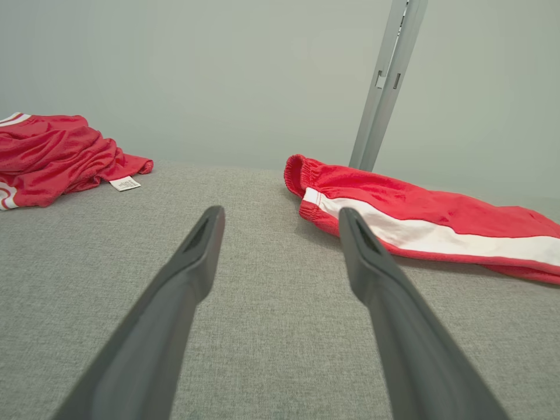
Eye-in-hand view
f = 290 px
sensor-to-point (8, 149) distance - 27.6 cm
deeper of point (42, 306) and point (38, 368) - Point (42, 306)
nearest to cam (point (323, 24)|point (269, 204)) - Point (269, 204)
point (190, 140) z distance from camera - 70.7 cm
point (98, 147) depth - 34.7 cm
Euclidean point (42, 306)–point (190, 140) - 56.6 cm
